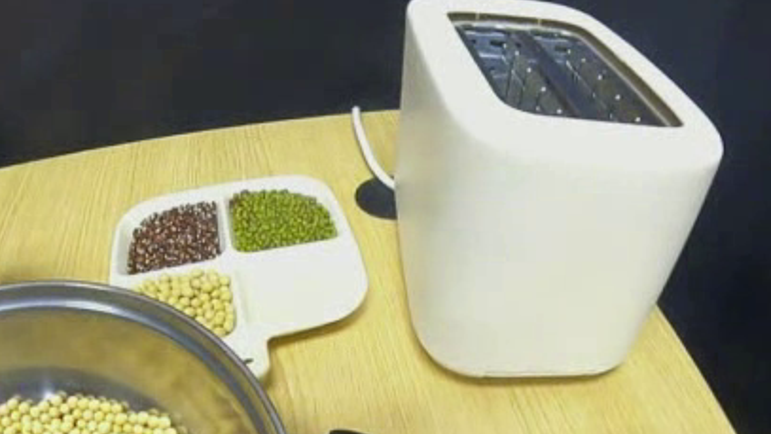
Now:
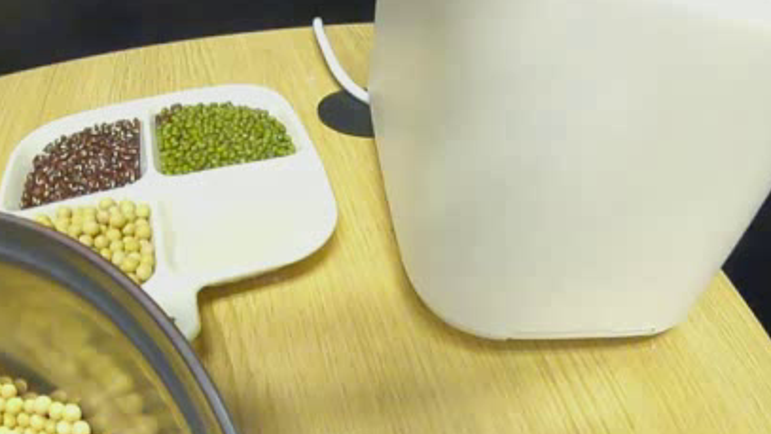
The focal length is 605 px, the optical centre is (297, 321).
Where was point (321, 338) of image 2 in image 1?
[354, 374]
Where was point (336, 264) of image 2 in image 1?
[366, 321]
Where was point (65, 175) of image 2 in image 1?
[161, 246]
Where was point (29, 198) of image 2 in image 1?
[134, 264]
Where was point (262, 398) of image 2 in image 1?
[310, 415]
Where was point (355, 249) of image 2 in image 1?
[380, 309]
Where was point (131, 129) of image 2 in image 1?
[210, 211]
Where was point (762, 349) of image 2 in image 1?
[697, 386]
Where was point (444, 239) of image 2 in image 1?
[438, 308]
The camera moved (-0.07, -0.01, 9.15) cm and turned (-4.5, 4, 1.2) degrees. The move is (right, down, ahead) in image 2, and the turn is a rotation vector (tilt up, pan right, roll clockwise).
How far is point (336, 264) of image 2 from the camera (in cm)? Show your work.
Match in image 1: (366, 321)
Lens distortion: too large to triangulate
Depth by eye ≈ 24.4 cm
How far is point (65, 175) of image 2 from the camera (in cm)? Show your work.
Match in image 1: (161, 246)
Lens distortion: too large to triangulate
Depth by eye ≈ 27.8 cm
